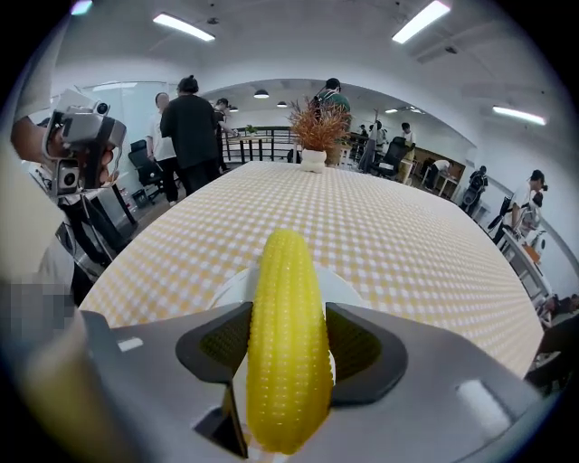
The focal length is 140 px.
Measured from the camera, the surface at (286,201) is 308mm away.
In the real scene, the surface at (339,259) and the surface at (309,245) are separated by 50mm, point to point.
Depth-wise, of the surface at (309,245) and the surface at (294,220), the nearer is the surface at (309,245).
